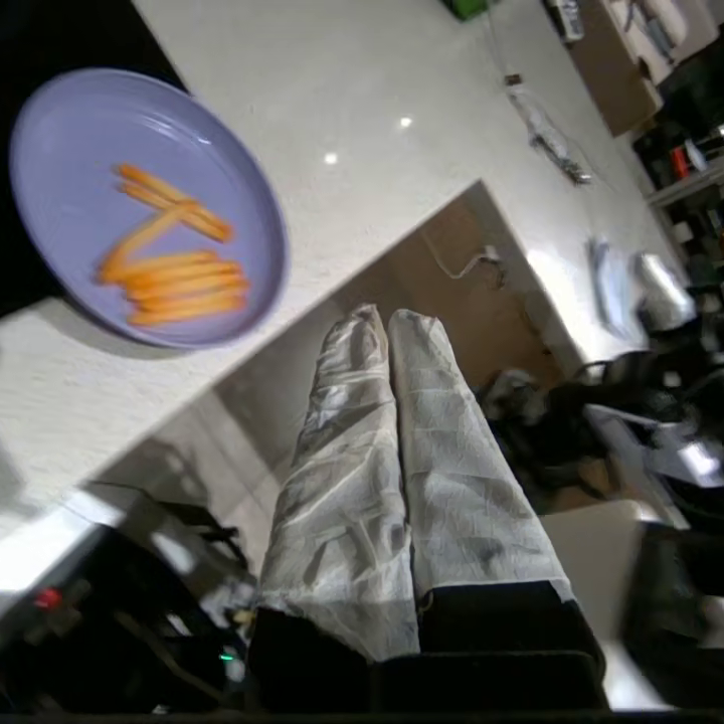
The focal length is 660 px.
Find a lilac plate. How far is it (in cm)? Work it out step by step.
Position in the image: (103, 119)
Endpoints: (60, 76), (235, 338)
Size in the image = √((235 - 60)² + (338 - 76)²) = 315 px
True size ≈ 19.6 cm
Distance from the camera = focal length × true size / size in the image = 660 × 19.6 / 315 = 41.1 cm
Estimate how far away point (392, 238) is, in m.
0.660
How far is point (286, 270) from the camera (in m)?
0.489
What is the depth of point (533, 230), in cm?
86.4
